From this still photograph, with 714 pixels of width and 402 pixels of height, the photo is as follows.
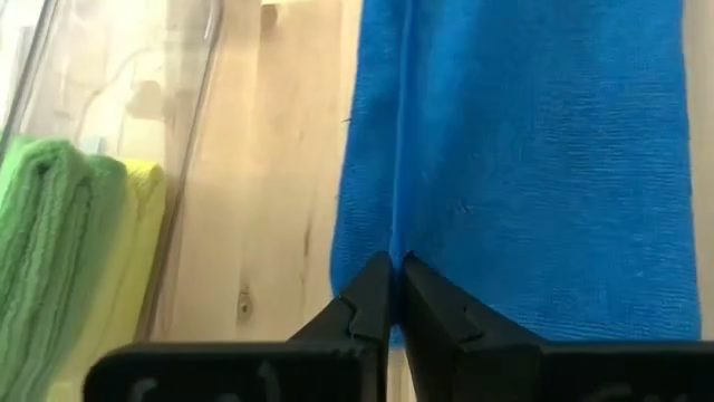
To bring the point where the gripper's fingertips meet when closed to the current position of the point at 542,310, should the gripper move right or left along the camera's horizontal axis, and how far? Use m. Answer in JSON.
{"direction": "right", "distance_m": 0.059}

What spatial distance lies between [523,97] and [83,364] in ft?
0.67

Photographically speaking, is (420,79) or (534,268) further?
(420,79)

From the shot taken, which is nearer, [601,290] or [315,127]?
[601,290]

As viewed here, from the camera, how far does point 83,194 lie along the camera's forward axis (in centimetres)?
12.4

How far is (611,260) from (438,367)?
0.11 metres

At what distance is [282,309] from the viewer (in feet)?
0.53

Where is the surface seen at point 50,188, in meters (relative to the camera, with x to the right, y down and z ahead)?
(-0.098, -0.005, 0.113)

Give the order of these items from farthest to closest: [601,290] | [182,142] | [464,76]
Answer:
[182,142], [464,76], [601,290]

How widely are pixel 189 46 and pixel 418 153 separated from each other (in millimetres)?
138

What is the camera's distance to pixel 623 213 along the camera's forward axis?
13.7cm

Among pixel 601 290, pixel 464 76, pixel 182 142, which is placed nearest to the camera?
pixel 601 290

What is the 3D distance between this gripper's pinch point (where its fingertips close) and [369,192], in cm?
5.1

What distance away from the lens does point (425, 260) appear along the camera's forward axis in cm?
14.2

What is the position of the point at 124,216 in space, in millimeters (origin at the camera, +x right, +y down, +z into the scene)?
(-94, 5, 143)

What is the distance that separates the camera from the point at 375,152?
156 millimetres

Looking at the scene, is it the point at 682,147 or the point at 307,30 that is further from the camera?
the point at 307,30

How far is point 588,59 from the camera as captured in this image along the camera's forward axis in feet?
0.49

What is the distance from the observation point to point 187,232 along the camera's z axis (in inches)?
6.85

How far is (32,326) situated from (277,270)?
8.4 cm

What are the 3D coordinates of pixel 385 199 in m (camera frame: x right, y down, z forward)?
(0.011, -0.002, 0.151)

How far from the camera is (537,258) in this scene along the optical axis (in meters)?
0.14

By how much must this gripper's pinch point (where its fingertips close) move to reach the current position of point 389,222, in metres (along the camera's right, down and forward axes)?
(0.002, -0.012, 0.039)

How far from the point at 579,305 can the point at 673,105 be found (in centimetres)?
8.7

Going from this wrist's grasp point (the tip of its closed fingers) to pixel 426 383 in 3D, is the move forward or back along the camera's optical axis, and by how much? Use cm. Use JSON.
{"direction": "back", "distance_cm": 3.6}

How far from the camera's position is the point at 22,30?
21.0cm

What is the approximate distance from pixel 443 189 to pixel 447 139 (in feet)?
0.07
